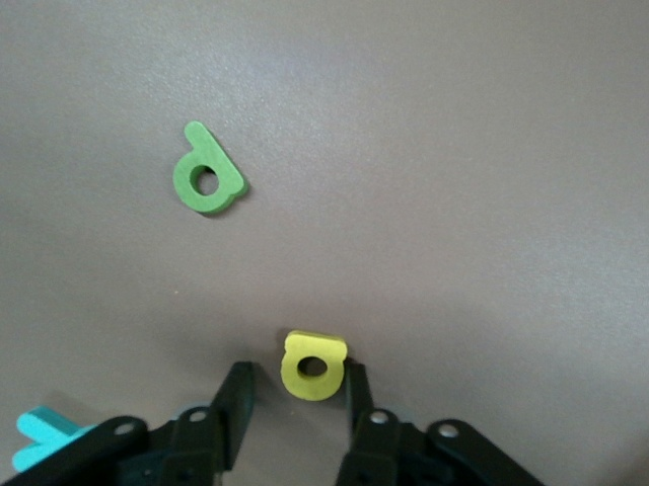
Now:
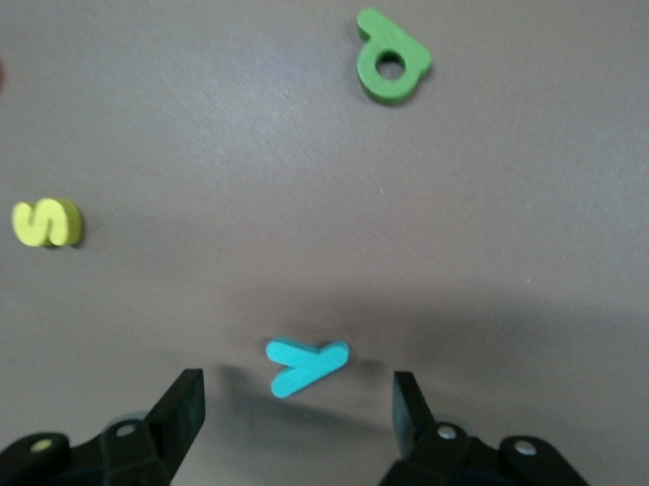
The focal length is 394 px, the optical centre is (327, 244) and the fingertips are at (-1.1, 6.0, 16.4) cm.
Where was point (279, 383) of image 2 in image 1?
[21, 457]
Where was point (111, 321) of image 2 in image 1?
out of view
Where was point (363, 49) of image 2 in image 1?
[182, 159]
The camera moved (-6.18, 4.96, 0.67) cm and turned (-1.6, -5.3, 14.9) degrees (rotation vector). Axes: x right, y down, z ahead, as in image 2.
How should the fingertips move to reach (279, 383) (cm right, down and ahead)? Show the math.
Match in image 1: (21, 457)
Lens distortion: small
Corrected for the turn = (21, 457) rotated by (1.6, 5.3, -14.9) degrees = (137, 493)
Shift in x = 137 − 279 = -142 px
Pixels from centre = 137 − 327 = -190 px
Depth = (focal length × move right − pixels from centre × move ahead) / shift = (394 × (-6.18) − (-190) × 0.67) / (-142) = (-2434.92 − (-127.3)) / (-142) = -2307.62 / (-142) = 16.3 cm
Right of the camera = (x − centre x) × depth / focal length = (279 − 327) × 16.3 / 394 = -2.0 cm
Down from the camera = (y − centre y) × depth / focal length = (383 − 244) × 16.3 / 394 = 5.8 cm
Offset = (right, down, depth) − fingertips = (-2.0, 5.8, 16.3) − (-1.1, 6.0, 16.4) = (-0.9, -0.2, -0.1) cm
Would the fingertips close on that exact spot? yes
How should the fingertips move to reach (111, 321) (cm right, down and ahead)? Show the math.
Match in image 1: out of view, so can't triangulate
Estimated depth ≈ 17.2 cm
Right of the camera = (x − centre x) × depth / focal length = (111 − 327) × 17.2 / 394 = -9.4 cm
Down from the camera = (y − centre y) × depth / focal length = (321 − 244) × 17.2 / 394 = 3.4 cm
Offset = (right, down, depth) − fingertips = (-9.4, 3.4, 17.2) − (-1.1, 6.0, 16.4) = (-8.3, -2.6, 0.8) cm
Would the fingertips close on that exact spot? no
